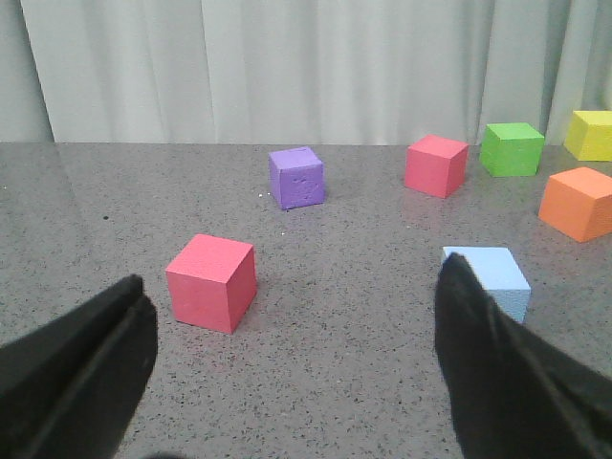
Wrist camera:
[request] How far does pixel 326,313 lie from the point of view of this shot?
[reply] 449 millimeters
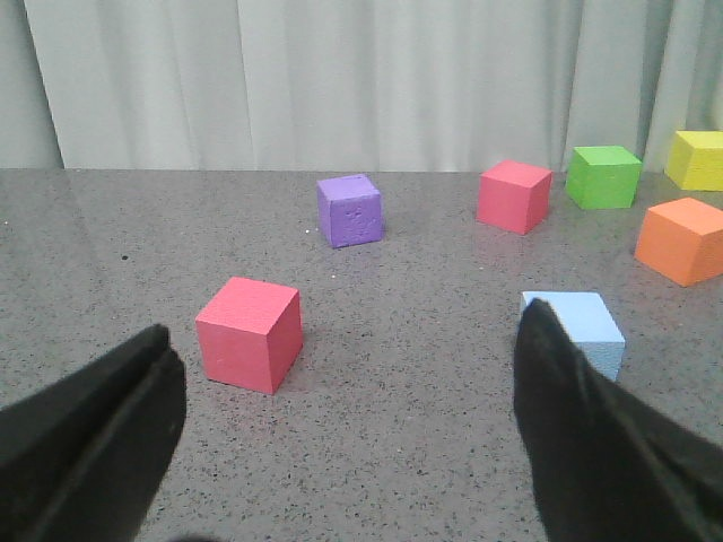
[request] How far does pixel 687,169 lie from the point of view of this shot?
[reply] 714 millimeters
